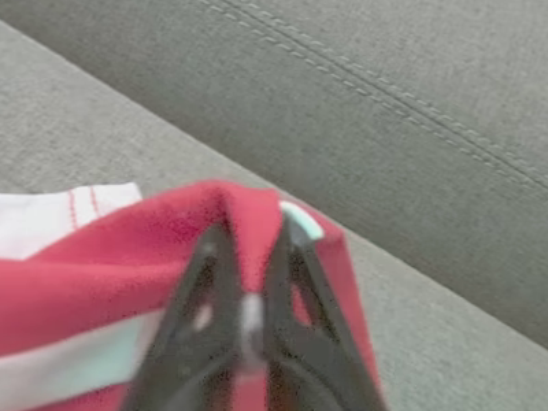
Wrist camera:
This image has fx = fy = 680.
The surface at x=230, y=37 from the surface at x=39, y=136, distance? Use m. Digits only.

0.15

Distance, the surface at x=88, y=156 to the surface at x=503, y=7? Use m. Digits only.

0.24

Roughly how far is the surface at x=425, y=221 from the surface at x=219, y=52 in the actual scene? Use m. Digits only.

0.12

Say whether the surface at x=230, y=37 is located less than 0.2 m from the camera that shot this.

No

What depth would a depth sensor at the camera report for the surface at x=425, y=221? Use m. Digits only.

0.32

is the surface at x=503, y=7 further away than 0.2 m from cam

Yes

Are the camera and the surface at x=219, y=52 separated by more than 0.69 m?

No

